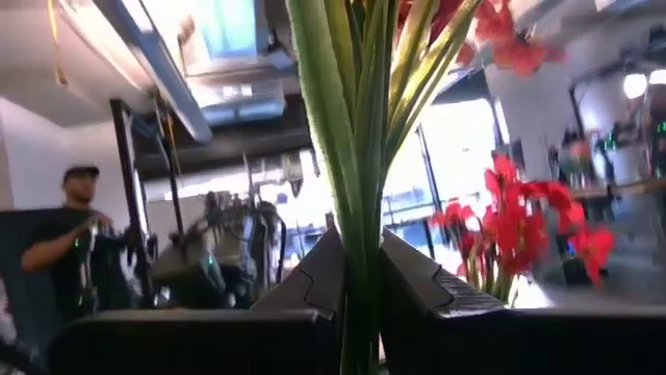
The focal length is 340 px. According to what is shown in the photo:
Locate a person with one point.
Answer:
(72, 245)

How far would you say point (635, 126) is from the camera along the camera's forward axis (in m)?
2.94

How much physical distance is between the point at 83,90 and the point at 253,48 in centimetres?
152.9

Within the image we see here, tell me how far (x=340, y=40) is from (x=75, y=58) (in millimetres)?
3331

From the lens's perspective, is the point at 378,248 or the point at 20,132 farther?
the point at 20,132

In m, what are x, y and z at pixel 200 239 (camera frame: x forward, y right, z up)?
(0.410, -0.159, -0.065)

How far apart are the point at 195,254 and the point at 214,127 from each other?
3.64 m

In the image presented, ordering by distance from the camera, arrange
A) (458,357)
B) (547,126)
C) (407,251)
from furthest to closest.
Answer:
(547,126) > (407,251) > (458,357)

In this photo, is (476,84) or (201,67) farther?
(476,84)

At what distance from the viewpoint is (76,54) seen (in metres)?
2.56

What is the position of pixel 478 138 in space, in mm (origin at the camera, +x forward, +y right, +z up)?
(3836, 1672, 541)

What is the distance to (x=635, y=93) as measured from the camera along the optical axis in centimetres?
300.7

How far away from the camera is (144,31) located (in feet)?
7.02

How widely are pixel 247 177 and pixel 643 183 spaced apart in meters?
3.64

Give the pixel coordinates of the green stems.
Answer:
(358, 208)

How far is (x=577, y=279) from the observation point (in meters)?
3.07

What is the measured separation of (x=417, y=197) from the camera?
3874 mm

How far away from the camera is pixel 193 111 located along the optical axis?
313.5 centimetres

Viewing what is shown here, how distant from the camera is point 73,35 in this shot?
95.08 inches
